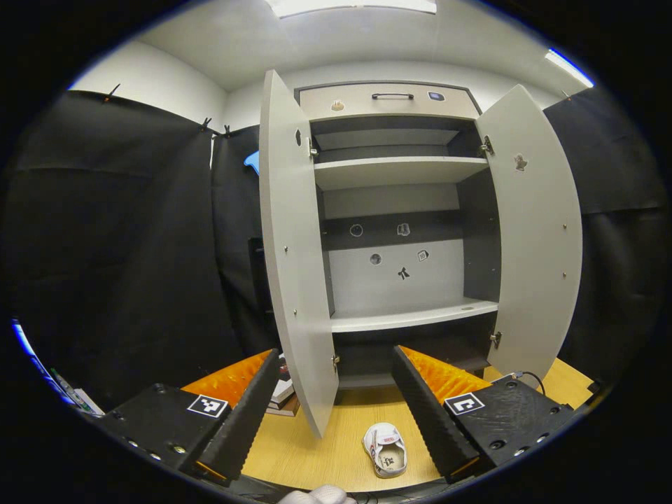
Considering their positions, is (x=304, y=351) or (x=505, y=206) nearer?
(x=304, y=351)

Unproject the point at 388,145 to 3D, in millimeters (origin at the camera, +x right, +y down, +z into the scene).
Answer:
(177, -408, 665)

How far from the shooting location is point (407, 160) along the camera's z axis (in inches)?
18.07

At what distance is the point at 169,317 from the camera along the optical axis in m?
0.641

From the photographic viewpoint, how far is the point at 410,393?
9.9 centimetres

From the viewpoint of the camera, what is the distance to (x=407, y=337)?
0.693 metres

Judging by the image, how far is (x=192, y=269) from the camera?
0.776m

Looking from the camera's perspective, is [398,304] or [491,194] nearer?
[491,194]

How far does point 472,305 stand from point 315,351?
1.463ft

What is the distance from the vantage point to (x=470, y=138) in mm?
474

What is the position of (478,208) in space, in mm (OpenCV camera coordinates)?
(419, -146, 554)

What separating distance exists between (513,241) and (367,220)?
46.3cm

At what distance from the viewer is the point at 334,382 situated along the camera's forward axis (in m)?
0.449

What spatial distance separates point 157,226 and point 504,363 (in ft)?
3.958

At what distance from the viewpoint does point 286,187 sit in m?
0.297

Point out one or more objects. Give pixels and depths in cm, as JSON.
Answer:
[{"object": "cabinet", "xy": [405, 322], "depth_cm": 48.0}]

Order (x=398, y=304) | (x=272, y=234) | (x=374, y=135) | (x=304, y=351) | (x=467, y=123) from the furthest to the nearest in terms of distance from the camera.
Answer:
(x=398, y=304), (x=374, y=135), (x=467, y=123), (x=304, y=351), (x=272, y=234)

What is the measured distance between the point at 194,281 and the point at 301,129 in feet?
2.506
